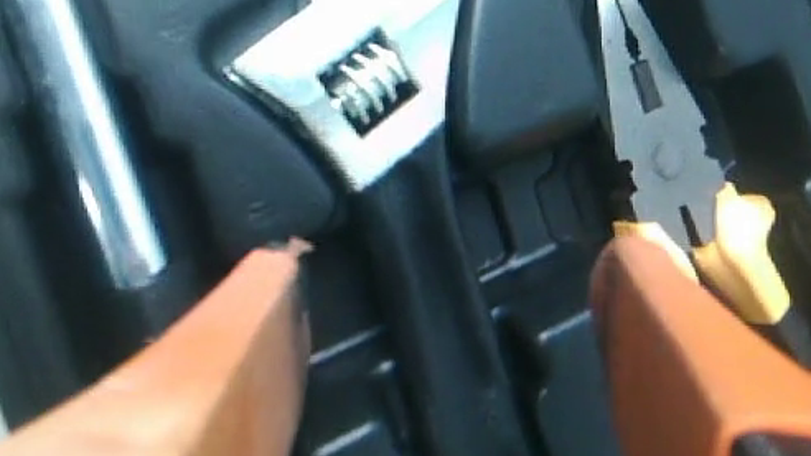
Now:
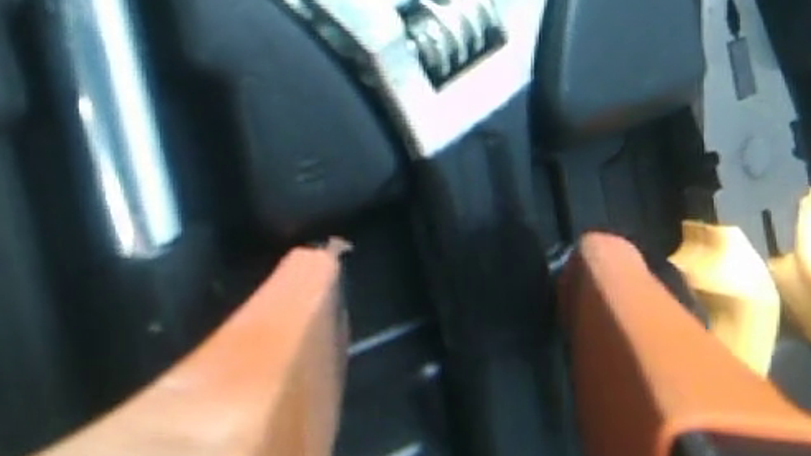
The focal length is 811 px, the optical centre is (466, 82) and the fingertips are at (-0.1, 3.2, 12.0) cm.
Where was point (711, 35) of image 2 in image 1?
[612, 61]
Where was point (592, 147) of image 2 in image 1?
[522, 166]
